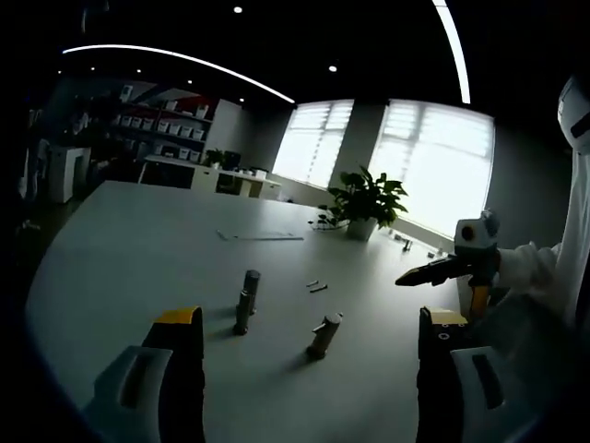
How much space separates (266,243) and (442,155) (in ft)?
8.350

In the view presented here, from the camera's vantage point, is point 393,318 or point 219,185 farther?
point 219,185

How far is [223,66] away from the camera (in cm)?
256.5

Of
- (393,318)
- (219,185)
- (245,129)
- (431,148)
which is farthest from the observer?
(245,129)

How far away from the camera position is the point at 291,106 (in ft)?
13.488

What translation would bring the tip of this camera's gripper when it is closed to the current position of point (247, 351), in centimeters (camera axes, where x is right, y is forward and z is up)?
(-7.2, 6.7, -8.5)

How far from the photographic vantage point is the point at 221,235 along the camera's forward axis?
1.545ft

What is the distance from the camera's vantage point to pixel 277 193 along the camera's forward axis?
11.424 ft

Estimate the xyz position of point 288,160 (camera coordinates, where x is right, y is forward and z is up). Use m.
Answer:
(-0.425, 4.080, 1.425)

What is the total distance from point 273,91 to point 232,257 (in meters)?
4.122

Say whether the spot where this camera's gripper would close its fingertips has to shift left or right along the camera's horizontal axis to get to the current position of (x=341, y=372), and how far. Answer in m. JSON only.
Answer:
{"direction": "right", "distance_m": 0.038}

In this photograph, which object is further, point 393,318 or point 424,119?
point 424,119

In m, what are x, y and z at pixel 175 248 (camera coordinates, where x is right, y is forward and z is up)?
(-0.265, 0.326, -0.046)

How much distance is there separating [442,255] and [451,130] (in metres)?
1.765

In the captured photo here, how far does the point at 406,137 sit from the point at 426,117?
457 mm

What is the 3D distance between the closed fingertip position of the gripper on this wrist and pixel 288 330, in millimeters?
152

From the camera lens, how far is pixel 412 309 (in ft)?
1.251

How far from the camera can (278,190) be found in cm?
347.9

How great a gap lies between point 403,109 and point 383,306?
9.913ft

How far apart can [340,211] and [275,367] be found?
80.2cm

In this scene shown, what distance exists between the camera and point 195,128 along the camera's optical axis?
161.28 inches

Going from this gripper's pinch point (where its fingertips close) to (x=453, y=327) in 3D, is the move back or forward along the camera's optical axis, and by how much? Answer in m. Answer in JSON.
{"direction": "back", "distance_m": 0.044}

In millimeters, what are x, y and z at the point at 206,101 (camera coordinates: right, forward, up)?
(-2840, 4113, 3454)

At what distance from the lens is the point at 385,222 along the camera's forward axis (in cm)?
98.7

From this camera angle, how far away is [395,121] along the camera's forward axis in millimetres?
2414

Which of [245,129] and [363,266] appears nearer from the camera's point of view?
[363,266]

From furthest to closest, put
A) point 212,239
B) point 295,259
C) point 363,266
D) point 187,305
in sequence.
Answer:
1. point 363,266
2. point 295,259
3. point 212,239
4. point 187,305
